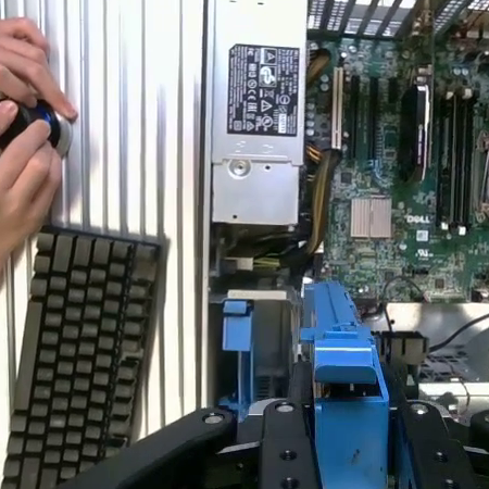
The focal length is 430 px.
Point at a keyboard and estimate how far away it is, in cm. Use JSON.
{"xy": [76, 349], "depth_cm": 44.5}
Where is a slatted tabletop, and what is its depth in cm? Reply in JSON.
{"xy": [179, 142], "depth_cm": 47.5}
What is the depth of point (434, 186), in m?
0.478
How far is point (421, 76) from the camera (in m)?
0.414
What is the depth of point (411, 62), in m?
0.469
